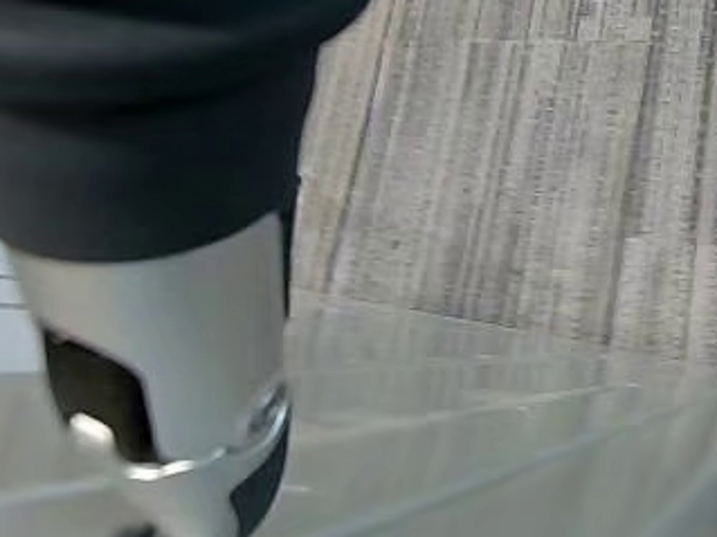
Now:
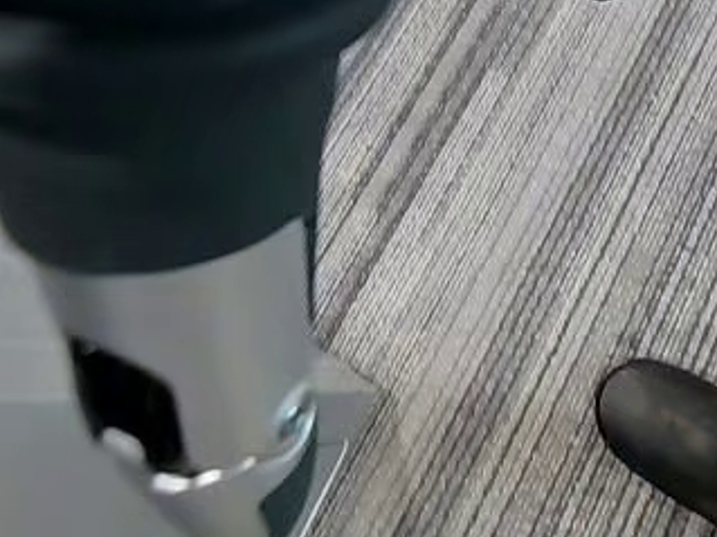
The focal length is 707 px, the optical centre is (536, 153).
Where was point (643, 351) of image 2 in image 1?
out of view
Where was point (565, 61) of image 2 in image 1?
out of view
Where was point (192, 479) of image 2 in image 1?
on the gripper
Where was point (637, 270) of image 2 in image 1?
out of view
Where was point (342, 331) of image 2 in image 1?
out of view
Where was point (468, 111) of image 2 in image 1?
out of view
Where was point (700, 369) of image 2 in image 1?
out of view
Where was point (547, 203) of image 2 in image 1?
out of view
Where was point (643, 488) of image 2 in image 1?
out of view
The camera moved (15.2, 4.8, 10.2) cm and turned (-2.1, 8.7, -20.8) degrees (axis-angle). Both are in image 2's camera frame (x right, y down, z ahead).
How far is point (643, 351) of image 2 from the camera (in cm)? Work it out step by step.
Same point in image 1: out of view, so can't triangulate
Depth by eye ≈ 48.7 cm
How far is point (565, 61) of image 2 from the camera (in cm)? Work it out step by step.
Same point in image 1: out of view, so can't triangulate
Depth by eye ≈ 56.3 cm
